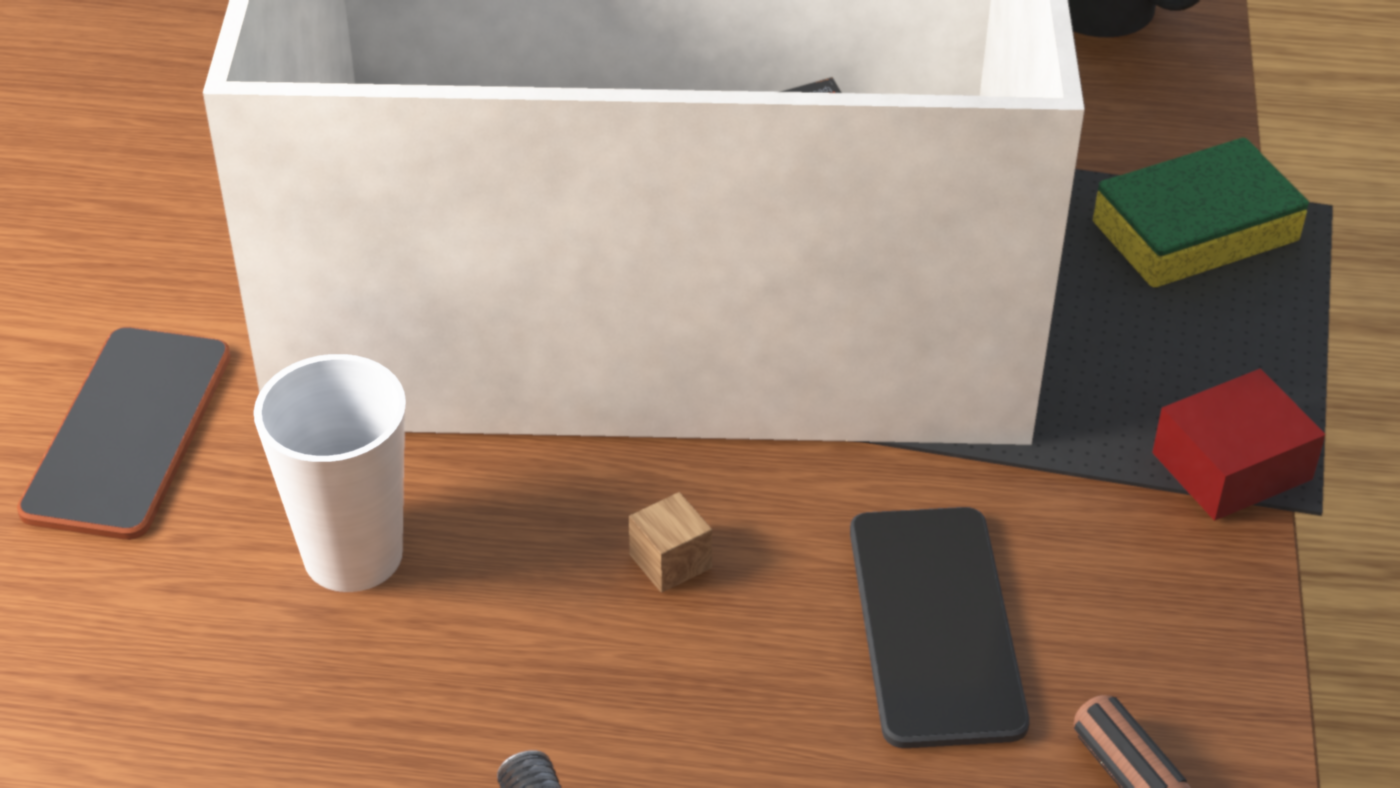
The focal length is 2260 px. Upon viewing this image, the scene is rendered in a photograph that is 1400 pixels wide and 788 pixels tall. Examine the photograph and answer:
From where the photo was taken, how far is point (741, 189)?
106.3 centimetres

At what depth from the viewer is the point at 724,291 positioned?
1109 millimetres

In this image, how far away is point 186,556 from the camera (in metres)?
1.128

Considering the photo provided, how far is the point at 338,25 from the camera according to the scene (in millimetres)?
1327

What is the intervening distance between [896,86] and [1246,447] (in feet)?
1.185

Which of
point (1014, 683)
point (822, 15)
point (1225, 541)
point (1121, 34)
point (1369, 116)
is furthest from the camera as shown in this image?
point (1369, 116)

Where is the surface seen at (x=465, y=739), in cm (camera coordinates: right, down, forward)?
(-10.9, 16.0, 105.0)

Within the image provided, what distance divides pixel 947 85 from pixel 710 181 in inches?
14.26

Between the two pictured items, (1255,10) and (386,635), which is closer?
(386,635)

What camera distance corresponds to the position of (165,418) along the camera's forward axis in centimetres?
118.4

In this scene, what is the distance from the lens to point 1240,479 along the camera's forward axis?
1.129 meters

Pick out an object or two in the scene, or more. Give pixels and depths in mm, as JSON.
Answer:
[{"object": "phone", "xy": [125, 434], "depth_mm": 1175}, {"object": "sponge", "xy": [1199, 211], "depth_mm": 1267}]

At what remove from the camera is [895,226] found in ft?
3.533

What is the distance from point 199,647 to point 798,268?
13.43 inches

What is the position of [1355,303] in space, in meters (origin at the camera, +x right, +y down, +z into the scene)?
(0.763, -0.105, 2.636)

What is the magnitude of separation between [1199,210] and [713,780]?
1.494 ft

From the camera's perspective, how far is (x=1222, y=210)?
126.8 centimetres

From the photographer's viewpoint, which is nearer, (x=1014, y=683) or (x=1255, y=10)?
(x=1014, y=683)
